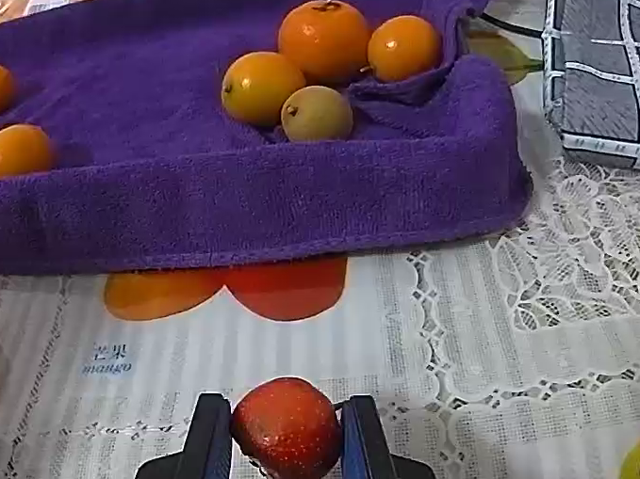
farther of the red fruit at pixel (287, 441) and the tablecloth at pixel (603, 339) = The tablecloth
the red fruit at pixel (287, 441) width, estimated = 0.023 m
